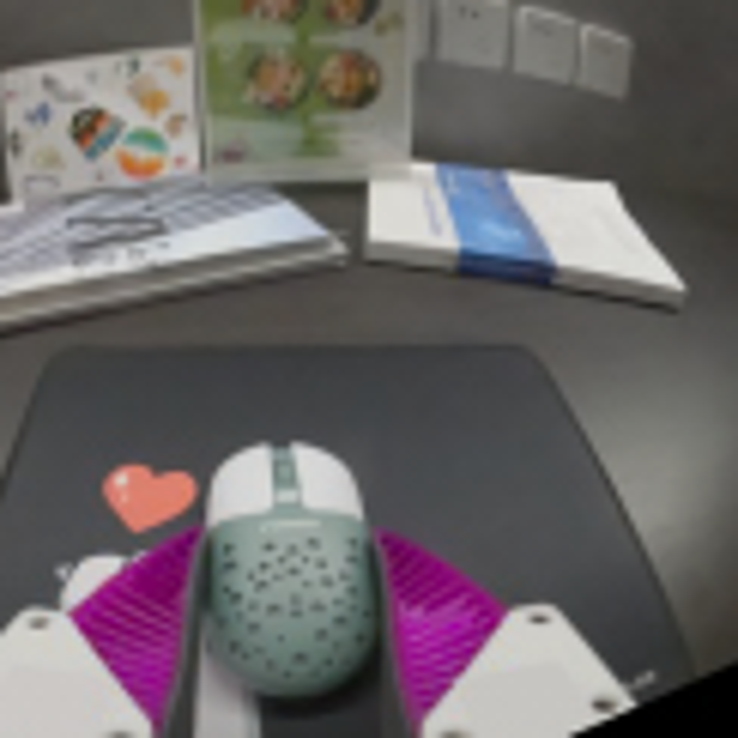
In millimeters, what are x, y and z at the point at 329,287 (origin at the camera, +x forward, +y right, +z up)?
(380, -28, 59)

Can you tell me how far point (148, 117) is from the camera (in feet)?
1.54

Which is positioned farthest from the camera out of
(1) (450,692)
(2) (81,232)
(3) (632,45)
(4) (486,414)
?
(3) (632,45)

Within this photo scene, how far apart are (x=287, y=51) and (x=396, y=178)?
168 millimetres

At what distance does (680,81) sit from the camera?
59.8 centimetres

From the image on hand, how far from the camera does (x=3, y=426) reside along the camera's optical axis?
0.23 m

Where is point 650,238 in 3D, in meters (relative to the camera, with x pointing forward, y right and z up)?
(0.572, 0.355, 0.150)

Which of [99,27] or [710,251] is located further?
[710,251]

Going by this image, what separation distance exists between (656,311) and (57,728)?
1.599 feet

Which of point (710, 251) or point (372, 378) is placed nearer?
point (372, 378)

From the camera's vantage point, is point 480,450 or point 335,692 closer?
point 335,692

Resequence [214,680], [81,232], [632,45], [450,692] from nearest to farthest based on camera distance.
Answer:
[450,692]
[214,680]
[81,232]
[632,45]

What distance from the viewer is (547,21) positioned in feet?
1.70

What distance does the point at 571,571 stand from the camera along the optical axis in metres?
0.21

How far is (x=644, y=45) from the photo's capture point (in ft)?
1.82

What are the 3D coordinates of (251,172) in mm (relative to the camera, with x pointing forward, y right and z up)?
(500, -115, 199)

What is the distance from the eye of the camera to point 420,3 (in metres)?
0.48

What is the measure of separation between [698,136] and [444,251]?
61.1cm

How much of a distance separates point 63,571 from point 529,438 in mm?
230

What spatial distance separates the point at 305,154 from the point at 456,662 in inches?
19.58

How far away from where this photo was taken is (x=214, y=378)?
281mm

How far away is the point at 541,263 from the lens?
40.9 cm

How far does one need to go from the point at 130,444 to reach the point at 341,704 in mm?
154
